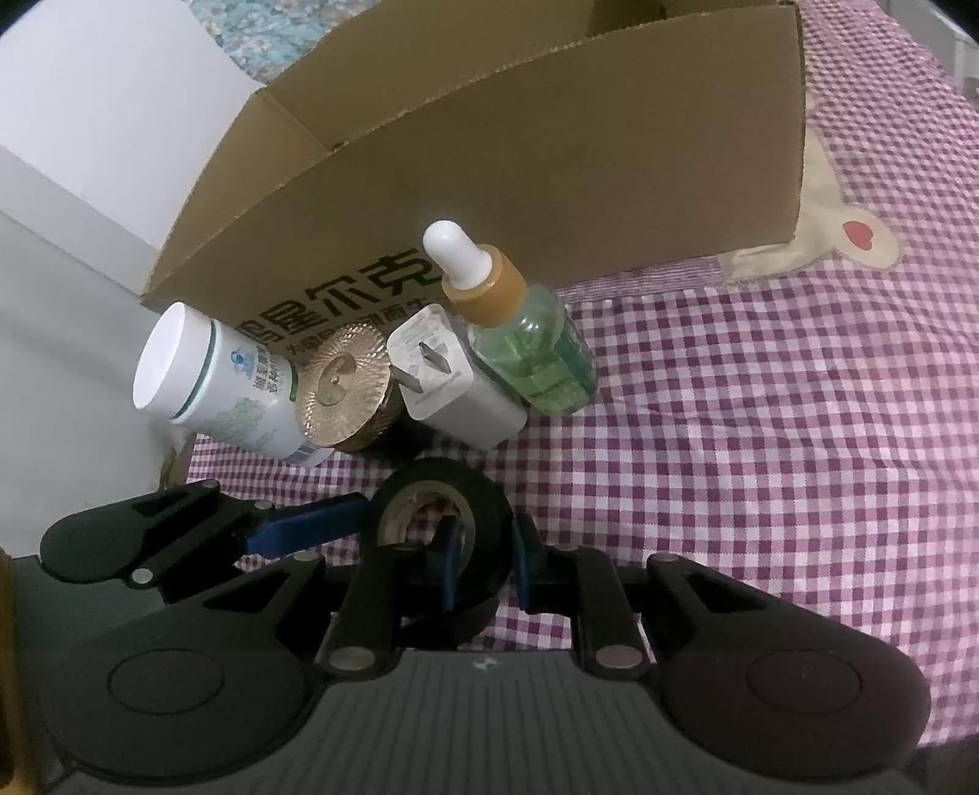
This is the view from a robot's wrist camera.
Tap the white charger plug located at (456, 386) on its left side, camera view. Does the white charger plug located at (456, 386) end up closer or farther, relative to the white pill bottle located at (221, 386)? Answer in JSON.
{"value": "farther"}
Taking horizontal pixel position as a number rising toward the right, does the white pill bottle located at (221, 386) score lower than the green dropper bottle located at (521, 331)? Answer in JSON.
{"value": "yes"}
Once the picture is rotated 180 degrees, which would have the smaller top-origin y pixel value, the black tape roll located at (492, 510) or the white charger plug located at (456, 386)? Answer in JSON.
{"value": "the black tape roll"}
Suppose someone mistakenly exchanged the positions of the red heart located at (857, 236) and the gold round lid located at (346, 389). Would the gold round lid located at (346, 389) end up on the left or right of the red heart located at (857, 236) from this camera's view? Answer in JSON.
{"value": "right"}
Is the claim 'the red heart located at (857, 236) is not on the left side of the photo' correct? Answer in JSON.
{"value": "yes"}
